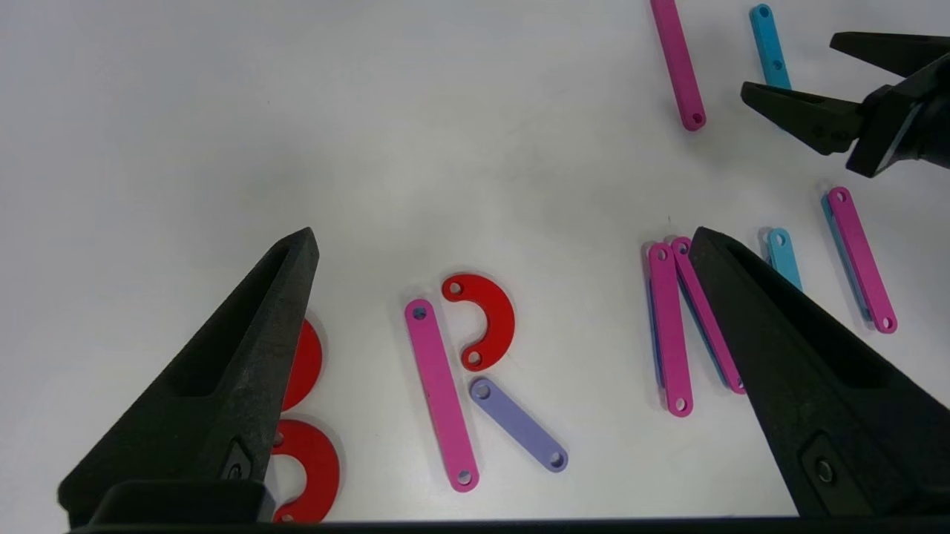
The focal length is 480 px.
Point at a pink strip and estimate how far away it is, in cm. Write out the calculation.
Location: (420, 314)
Edge pixels: (415, 300), (467, 491)
Size in pixels = √((467 - 415)² + (491 - 300)²) = 198 px
Physical size ≈ 13.0 cm
Depth = focal length · physical size / size in pixels = 480 · 13.0 / 198 = 31.5 cm
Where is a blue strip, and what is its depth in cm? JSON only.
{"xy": [773, 67], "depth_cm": 41.8}
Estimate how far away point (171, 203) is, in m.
0.315
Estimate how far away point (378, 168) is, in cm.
34.5
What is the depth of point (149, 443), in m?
0.066
